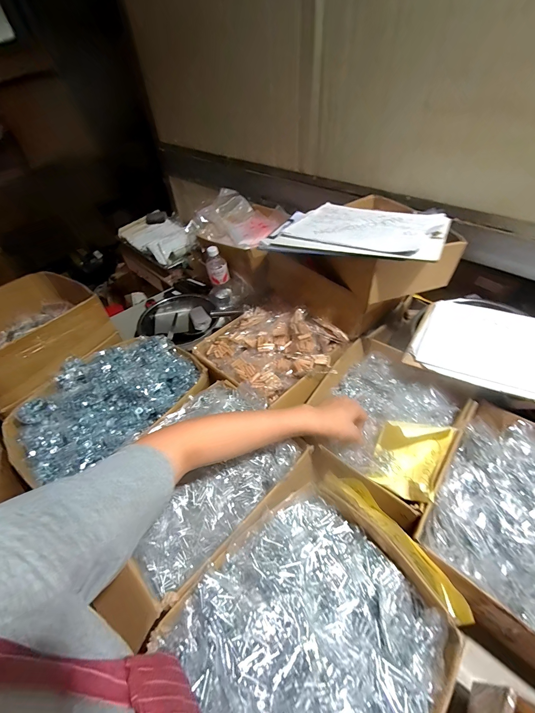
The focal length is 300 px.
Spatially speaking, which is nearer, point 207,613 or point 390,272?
point 207,613

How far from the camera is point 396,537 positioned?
449 mm

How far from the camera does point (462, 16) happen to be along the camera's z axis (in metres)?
0.521

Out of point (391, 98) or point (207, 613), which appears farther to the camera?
point (391, 98)

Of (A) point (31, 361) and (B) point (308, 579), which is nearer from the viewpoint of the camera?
(B) point (308, 579)

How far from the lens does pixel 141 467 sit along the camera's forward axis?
319 mm

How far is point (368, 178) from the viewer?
2.588 feet

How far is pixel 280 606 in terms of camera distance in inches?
14.38

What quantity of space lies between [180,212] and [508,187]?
1.302 meters

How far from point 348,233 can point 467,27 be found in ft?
1.257

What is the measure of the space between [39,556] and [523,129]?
85.1cm

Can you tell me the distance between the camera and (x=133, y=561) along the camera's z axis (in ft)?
1.416

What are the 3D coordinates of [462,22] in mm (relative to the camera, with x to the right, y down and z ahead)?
(344, -589, 524)

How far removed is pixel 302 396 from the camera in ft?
2.163

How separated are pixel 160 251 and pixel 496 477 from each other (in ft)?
4.136

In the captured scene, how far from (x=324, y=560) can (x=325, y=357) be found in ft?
1.278

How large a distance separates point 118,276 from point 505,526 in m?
2.288

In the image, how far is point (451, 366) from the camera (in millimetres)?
596

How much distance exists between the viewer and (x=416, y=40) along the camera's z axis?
0.579m

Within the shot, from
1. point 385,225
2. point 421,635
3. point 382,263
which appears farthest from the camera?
point 385,225

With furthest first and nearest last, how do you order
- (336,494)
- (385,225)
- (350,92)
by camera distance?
(350,92), (385,225), (336,494)

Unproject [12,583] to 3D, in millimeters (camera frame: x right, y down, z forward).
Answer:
(-155, 138, 181)

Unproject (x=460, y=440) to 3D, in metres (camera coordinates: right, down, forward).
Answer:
(0.345, 0.149, 0.530)
